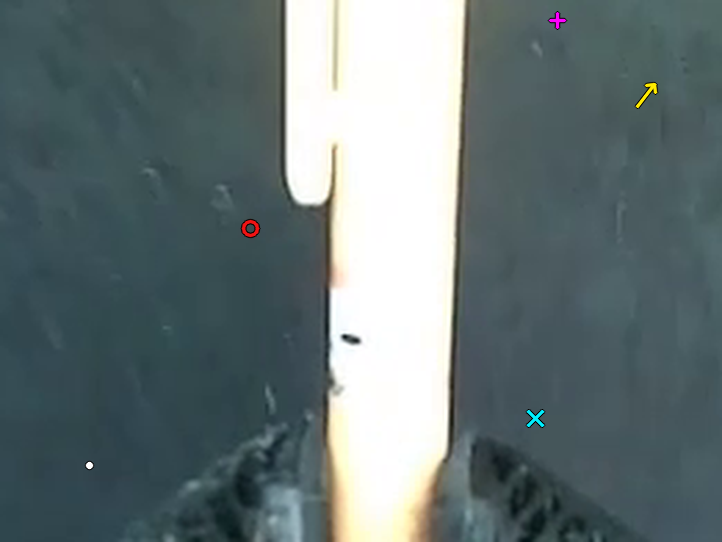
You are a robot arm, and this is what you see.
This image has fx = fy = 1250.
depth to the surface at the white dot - 19 centimeters
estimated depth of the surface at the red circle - 17 centimeters
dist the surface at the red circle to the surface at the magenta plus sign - 5 centimeters
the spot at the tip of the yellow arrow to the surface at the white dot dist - 10 centimeters
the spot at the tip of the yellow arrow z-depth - 17 centimeters
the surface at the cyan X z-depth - 18 centimeters
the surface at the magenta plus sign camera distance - 16 centimeters
